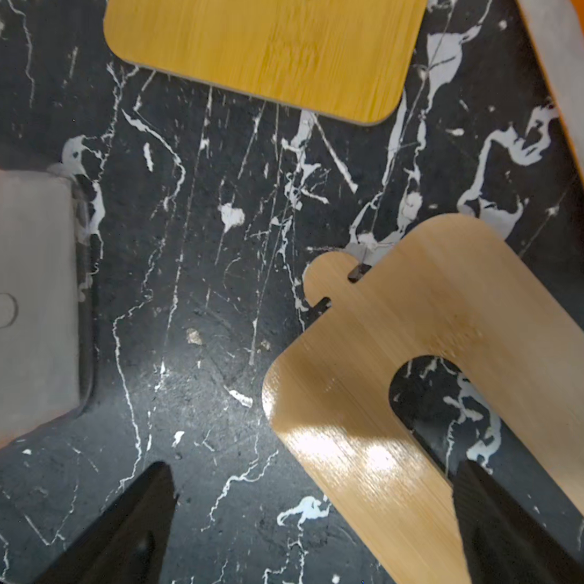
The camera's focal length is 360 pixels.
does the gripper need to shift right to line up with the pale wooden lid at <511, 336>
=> Yes
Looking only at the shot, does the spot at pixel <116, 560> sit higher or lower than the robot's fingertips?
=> Lower
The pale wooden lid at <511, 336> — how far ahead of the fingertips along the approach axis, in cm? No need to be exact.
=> About 5 centimetres
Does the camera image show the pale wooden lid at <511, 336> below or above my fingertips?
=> Above
